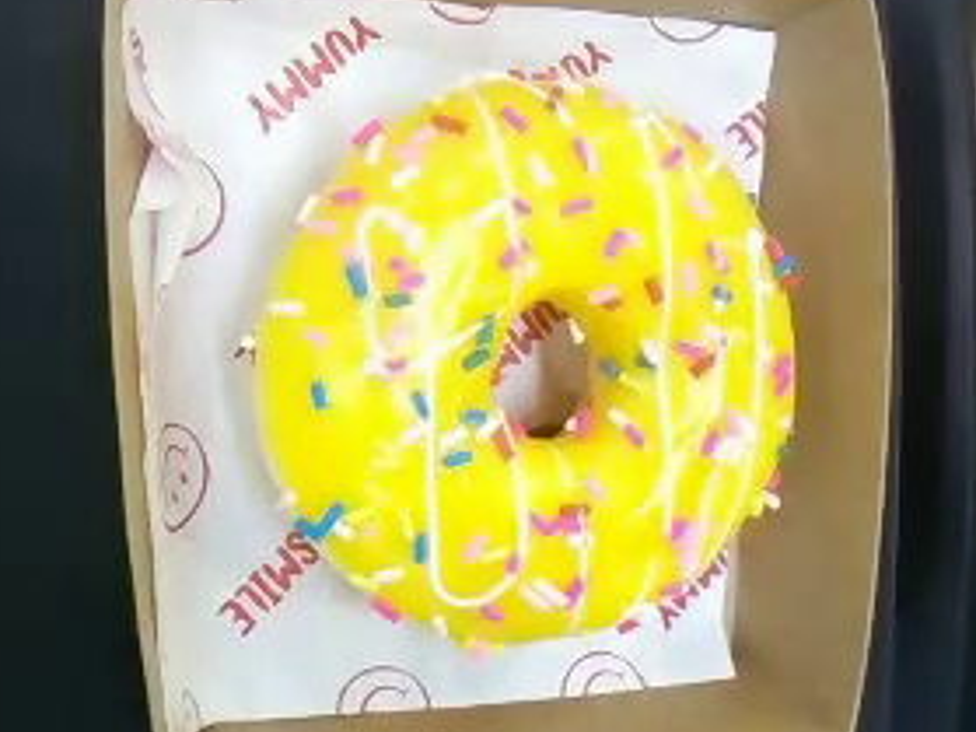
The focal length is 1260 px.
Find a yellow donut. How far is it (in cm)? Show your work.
Position in the image: (519, 194)
Endpoints: (524, 85), (524, 639)
Size in pixels = 639 - 85 = 554 px
True size ~ 8.9 cm
Depth = focal length * true size / size in pixels = 1260 * 8.9 / 554 = 20.2 cm
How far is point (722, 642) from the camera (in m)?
0.24
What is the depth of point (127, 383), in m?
0.19
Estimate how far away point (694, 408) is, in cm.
19.6
